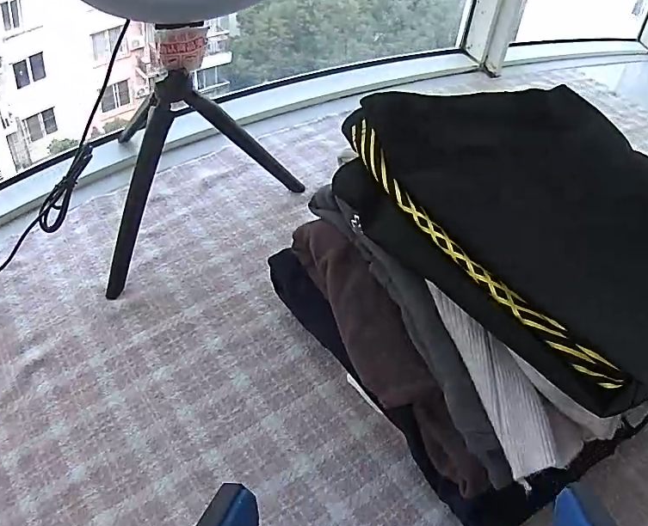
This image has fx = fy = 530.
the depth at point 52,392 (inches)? ~14.6 inches.
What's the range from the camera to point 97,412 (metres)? ~0.364 metres.
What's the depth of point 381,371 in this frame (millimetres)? ~303 millimetres.
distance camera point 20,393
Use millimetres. ~368 millimetres.
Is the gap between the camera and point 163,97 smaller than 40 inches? Yep.
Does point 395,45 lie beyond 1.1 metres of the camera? Nope.
